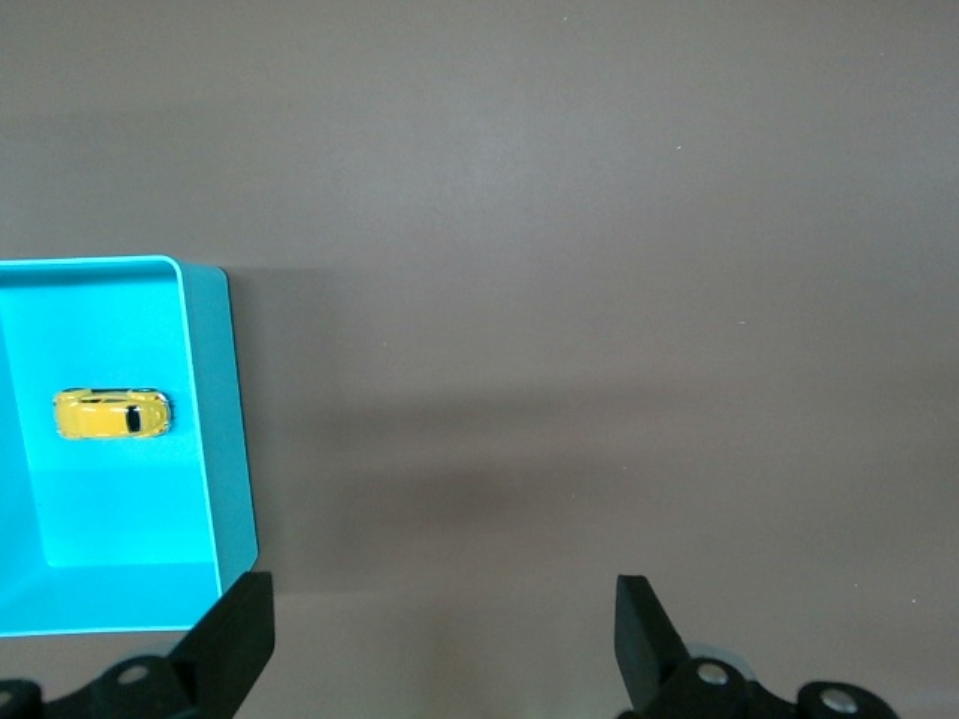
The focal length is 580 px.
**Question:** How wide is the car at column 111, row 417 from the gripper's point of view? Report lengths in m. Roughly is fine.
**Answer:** Close to 0.05m.

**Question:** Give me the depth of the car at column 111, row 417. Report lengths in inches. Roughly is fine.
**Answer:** Around 21in.

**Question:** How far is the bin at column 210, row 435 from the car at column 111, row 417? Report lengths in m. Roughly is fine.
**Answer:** Somewhere around 0.12m.

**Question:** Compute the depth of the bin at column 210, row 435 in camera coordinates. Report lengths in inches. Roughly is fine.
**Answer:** It's about 20in away.

